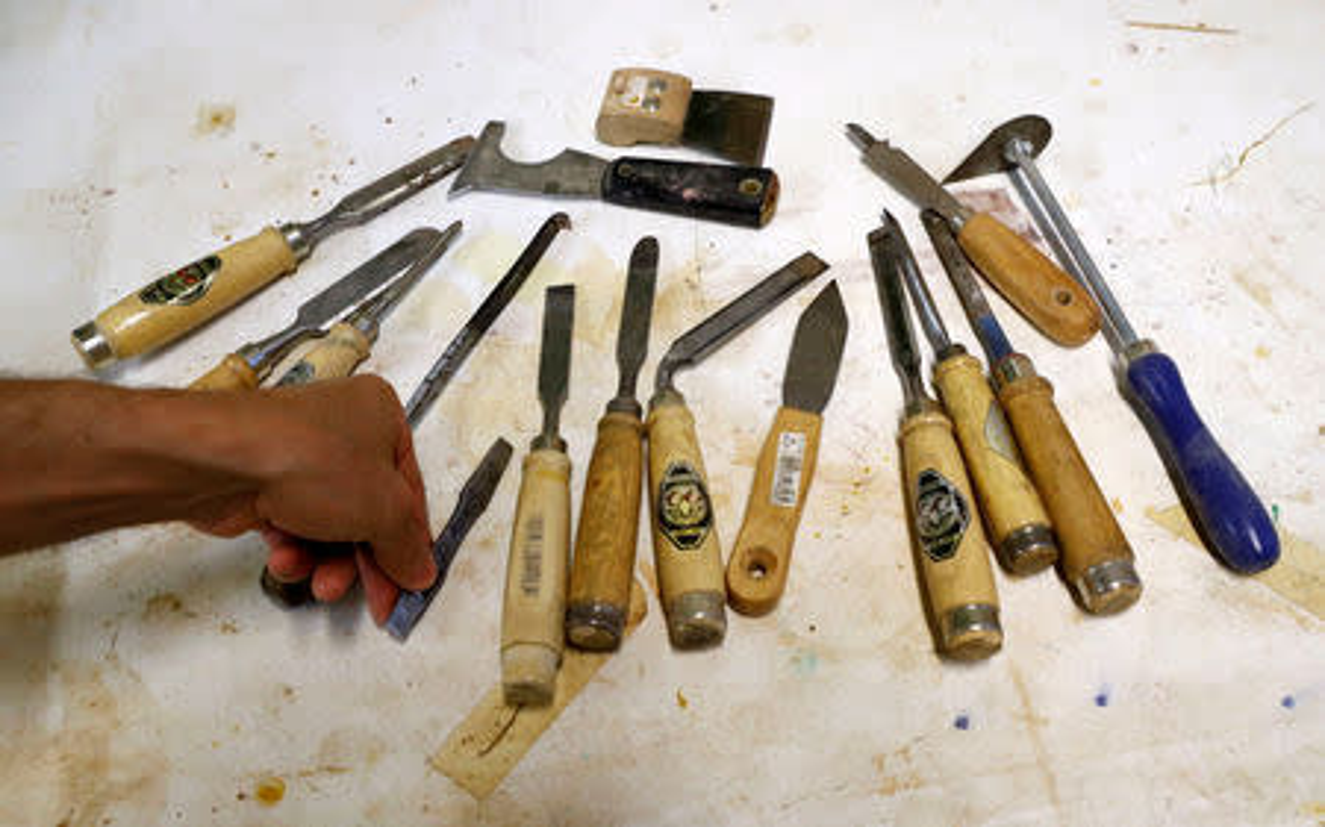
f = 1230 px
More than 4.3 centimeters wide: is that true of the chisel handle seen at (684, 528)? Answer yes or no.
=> No
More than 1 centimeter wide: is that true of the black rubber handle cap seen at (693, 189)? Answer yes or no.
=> Yes
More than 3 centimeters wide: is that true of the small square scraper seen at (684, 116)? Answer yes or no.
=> Yes
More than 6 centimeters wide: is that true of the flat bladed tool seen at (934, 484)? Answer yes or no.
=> No
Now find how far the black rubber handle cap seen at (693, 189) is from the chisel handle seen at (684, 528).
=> 26.7 centimeters
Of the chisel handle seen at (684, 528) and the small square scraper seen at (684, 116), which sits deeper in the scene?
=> The small square scraper
